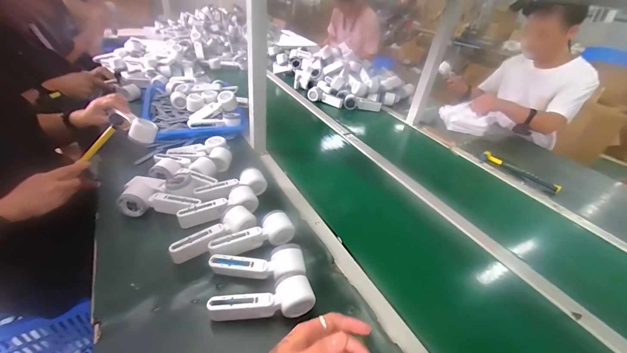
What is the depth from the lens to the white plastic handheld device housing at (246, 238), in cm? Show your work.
Edge pixels: (210, 254), (288, 217)
Real span across the line of sight ≈ 17.2 cm
Span in pixels = √((288 − 210)² + (254 − 217)²) = 86 px
Focal length ≈ 280 px
Depth = focal length × real span ÷ span in pixels = 280 × 17.2 ÷ 86 = 56.0 cm
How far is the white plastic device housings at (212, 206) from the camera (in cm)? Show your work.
Edge pixels: (176, 216), (256, 196)
Real span across the line of sight ≈ 18.2 cm
Span in pixels = √((256 − 176)² + (216 − 196)²) = 82 px
Depth = focal length × real span ÷ span in pixels = 280 × 18.2 ÷ 82 = 62.1 cm
